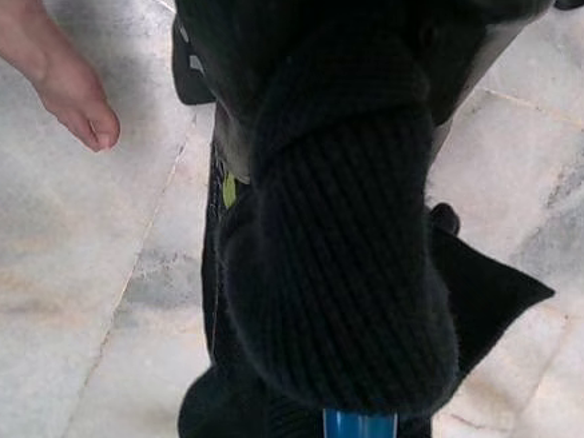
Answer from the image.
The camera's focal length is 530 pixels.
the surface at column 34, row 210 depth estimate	64.0 centimetres.
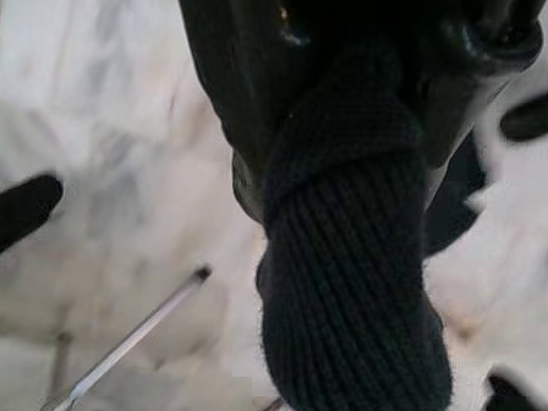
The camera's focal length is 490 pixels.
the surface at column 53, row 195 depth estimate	86.9 centimetres.
